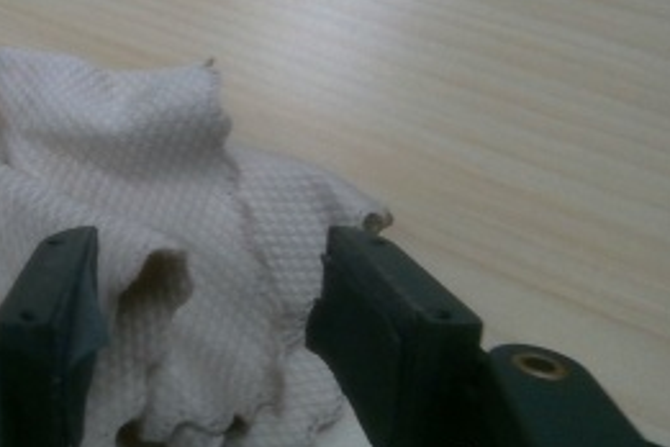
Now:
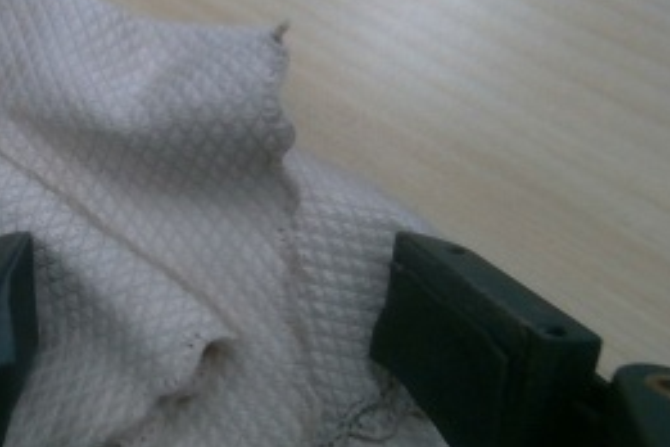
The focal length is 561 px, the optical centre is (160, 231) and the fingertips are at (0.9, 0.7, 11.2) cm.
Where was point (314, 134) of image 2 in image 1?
[242, 133]
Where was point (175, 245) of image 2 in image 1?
[156, 213]
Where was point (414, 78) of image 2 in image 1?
[306, 84]
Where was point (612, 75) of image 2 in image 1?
[442, 63]
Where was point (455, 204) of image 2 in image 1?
[351, 165]
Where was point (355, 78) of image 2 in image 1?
[264, 90]
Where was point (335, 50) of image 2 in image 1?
[246, 72]
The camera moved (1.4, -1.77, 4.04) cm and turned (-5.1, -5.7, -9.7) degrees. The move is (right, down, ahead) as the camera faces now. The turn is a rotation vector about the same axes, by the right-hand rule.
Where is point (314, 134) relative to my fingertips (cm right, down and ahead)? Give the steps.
Same point in image 1: (242, 133)
Lens distortion: small
Without the rotation = (242, 133) rotated by (5.1, 5.7, 9.7) degrees = (322, 99)
Parallax in y = 99 − 134 = -35 px
Pixels from centre = 99 − 231 = -132 px
Depth = (focal length × move down − pixels from centre × move ahead) ÷ parallax = (561 × (-1.77) − (-132) × 4.04) ÷ (-35) = (-992.97 − (-533.28)) ÷ (-35) = -459.69 ÷ (-35) = 13.1 cm
Right of the camera = (x − centre x) × depth ÷ focal length = (314 − 160) × 13.1 ÷ 561 = 3.6 cm
Down from the camera = (y − centre y) × depth ÷ focal length = (134 − 231) × 13.1 ÷ 561 = -2.3 cm
From the fingertips = (right, down, depth) − fingertips = (3.6, -2.3, 13.1) − (0.9, 0.7, 11.2) = (2.7, -3.0, 1.9) cm
Is that point where the fingertips would close? no
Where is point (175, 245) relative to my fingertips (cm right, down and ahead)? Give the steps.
Same point in image 1: (156, 213)
Lens distortion: small
Without the rotation = (156, 213) rotated by (5.1, 5.7, 9.7) degrees = (219, 167)
Parallax in y = 167 − 245 = -78 px
Pixels from centre = 167 − 231 = -64 px
Depth = (focal length × move down − pixels from centre × move ahead) ÷ parallax = (561 × (-1.77) − (-64) × 4.04) ÷ (-78) = (-992.97 − (-258.56)) ÷ (-78) = -734.41 ÷ (-78) = 9.4 cm
Right of the camera = (x − centre x) × depth ÷ focal length = (175 − 160) × 9.4 ÷ 561 = 0.3 cm
Down from the camera = (y − centre y) × depth ÷ focal length = (245 − 231) × 9.4 ÷ 561 = 0.2 cm
From the fingertips = (right, down, depth) − fingertips = (0.3, 0.2, 9.4) − (0.9, 0.7, 11.2) = (-0.6, -0.5, -1.8) cm
Is that point where the fingertips would close? yes
